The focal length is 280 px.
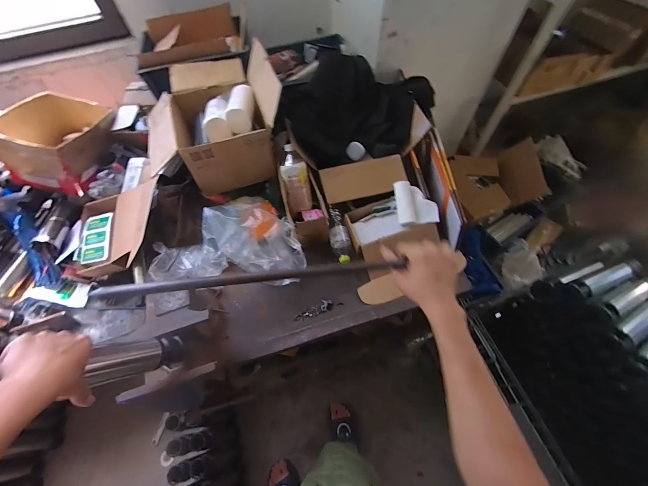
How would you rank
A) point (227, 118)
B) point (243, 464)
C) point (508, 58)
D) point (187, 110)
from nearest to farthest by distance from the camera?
point (227, 118)
point (187, 110)
point (243, 464)
point (508, 58)

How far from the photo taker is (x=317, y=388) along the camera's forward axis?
1.430 m

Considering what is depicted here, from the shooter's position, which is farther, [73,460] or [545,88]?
[545,88]

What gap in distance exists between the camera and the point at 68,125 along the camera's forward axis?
1174 millimetres

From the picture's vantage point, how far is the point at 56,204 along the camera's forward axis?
1.139 metres

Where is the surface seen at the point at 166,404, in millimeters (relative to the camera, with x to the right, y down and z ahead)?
(-773, 795, 1382)

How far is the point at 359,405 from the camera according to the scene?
4.598 ft

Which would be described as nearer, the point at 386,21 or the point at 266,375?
the point at 386,21

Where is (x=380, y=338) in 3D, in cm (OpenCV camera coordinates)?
(29.9, 50.4, 148.2)

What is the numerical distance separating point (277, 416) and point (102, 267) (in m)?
1.000

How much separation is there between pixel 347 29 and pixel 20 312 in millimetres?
1739

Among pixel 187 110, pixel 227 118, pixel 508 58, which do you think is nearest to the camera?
pixel 227 118

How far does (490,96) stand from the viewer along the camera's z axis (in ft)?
5.607

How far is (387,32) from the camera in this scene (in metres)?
1.084

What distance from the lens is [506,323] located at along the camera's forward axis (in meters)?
1.143

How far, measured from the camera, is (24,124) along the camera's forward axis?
1.036 meters

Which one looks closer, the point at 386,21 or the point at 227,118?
the point at 227,118

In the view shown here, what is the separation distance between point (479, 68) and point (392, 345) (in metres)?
1.504

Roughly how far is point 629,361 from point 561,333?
149mm

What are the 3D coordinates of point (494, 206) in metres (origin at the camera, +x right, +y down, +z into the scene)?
(0.932, -0.201, 1.531)

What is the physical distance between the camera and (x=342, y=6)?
4.382ft

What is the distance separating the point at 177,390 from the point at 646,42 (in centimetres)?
302.0

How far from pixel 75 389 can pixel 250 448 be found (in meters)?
1.128
